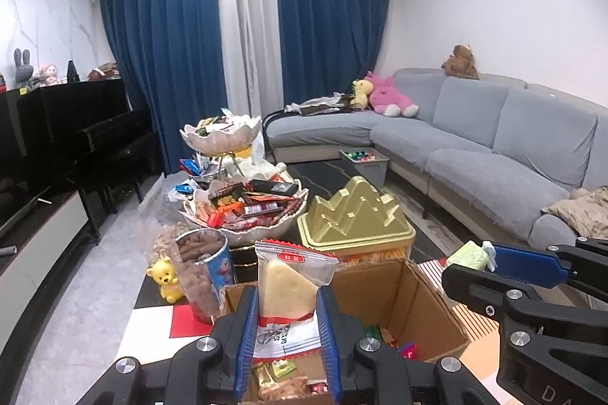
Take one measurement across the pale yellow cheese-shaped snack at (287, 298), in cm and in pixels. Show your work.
True size ≈ 2.3 cm
Endpoints: (285, 317), (291, 267)
Apparent size = √((291 - 285)² + (317 - 267)²) = 50 px
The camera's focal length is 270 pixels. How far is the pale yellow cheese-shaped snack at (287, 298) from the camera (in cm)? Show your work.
Distance from the camera = focal length × true size / apparent size = 270 × 2.3 / 50 = 12.4 cm
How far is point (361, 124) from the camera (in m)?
1.889
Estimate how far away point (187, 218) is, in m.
0.530
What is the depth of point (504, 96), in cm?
119.3
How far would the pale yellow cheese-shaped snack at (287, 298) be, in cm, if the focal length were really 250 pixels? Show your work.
Distance from the camera = focal length × true size / apparent size = 250 × 2.3 / 50 = 11.5 cm
